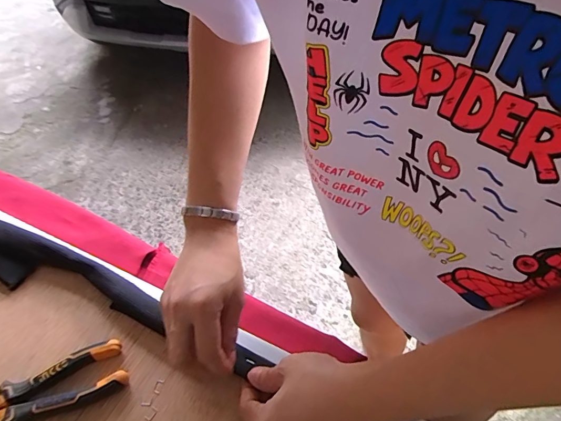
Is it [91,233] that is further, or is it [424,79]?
[91,233]

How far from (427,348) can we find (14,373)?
40.7 centimetres

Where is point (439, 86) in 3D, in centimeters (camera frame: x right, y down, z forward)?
(9.4, -7.3, 23.6)

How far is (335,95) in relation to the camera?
0.911ft

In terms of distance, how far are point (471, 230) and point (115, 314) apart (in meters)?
0.382

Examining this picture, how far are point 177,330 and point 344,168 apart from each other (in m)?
0.199

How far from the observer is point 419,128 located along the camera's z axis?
0.263 metres

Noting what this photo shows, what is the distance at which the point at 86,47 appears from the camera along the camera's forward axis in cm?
221.5

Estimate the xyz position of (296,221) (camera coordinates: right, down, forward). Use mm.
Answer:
(57, 36, 1429)

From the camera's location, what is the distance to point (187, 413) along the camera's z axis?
0.393 m

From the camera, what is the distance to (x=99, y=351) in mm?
414

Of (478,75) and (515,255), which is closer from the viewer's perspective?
(478,75)

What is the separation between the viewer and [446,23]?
0.699 ft

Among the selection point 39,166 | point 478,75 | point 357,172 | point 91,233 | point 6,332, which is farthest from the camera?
point 39,166

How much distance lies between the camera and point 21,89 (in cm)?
201.3

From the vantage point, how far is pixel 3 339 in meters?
0.441

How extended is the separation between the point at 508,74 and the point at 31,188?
2.081ft

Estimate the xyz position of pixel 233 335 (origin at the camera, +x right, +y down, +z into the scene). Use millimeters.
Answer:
(-44, 118, 383)

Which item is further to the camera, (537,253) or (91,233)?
(91,233)

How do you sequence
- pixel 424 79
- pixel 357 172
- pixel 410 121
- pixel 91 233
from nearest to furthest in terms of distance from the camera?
pixel 424 79
pixel 410 121
pixel 357 172
pixel 91 233

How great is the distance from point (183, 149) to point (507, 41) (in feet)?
5.590

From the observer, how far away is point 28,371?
1.382 feet

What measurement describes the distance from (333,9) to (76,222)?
49.1 centimetres
